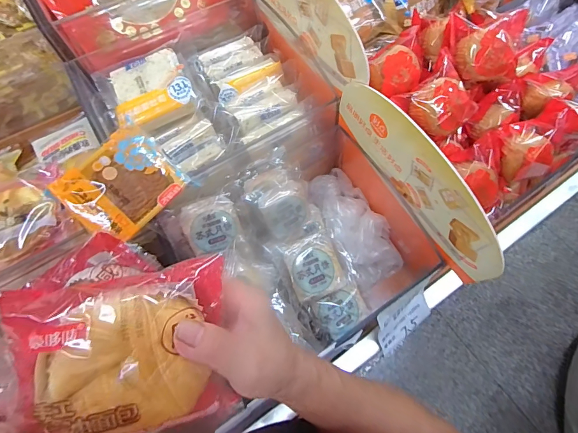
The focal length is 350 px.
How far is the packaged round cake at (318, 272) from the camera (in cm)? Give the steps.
Opposite edges: (302, 239), (325, 296)
True size ~ 8.4 cm
Apparent size = sqrt((325 - 302)**2 + (296 - 239)**2) = 61 px
Depth = focal length * true size / apparent size = 350 * 8.4 / 61 = 48.2 cm
